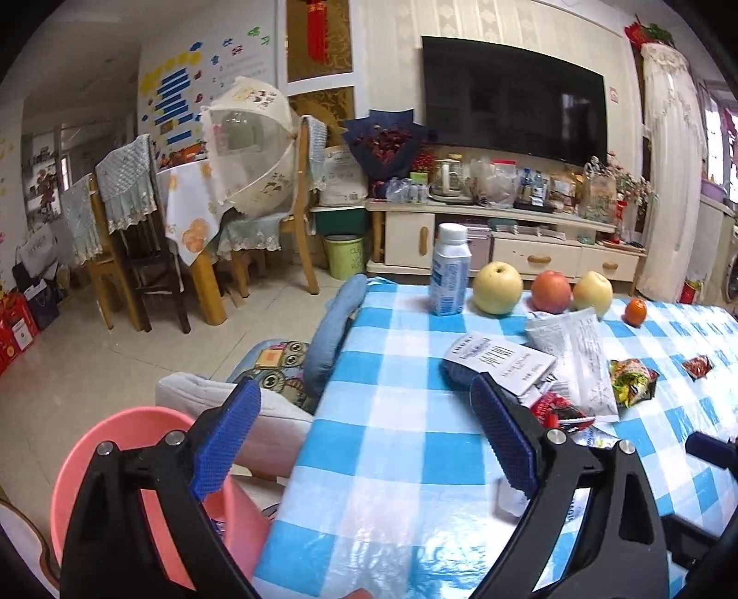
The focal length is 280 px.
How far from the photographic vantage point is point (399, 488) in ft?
0.63

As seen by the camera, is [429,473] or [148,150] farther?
[148,150]

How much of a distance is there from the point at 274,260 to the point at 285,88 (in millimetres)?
1157

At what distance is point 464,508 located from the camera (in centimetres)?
16.7

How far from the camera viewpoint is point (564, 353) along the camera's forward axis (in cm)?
24.0

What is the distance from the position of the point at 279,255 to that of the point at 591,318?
1.83 metres

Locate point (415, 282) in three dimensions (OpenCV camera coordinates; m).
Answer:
(0.274, -0.098, 1.505)

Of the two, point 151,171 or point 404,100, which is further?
point 404,100

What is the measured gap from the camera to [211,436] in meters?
0.07

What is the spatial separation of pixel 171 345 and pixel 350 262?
1048mm

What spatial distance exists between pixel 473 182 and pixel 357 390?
4.339ft

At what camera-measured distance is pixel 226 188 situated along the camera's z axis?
1005mm

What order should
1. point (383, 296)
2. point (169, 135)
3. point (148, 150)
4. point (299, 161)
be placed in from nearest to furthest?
point (383, 296) → point (148, 150) → point (299, 161) → point (169, 135)

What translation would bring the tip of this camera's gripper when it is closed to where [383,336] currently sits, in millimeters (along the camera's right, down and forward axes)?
(26, 13, 254)

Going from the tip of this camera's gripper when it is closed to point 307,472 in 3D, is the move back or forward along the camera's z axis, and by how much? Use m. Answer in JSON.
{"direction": "forward", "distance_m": 0.076}

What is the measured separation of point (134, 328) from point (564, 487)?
6.031 feet

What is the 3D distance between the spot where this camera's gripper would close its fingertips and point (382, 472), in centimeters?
13.4

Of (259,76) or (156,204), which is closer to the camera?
(156,204)

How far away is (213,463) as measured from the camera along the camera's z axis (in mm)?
65

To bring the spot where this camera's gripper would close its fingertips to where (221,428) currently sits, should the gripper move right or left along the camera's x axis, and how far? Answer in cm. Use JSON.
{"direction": "left", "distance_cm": 4.5}

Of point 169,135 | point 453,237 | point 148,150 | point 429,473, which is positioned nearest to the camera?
point 429,473

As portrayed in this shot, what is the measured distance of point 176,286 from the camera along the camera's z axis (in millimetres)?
1116

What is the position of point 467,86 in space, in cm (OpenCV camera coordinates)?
(56.9, -119.3, 115.8)

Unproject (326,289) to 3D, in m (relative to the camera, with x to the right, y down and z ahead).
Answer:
(-0.212, -0.062, 1.541)

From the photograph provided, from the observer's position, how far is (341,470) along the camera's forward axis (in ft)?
0.69

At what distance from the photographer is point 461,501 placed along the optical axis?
17.4 centimetres

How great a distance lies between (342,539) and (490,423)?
158 mm
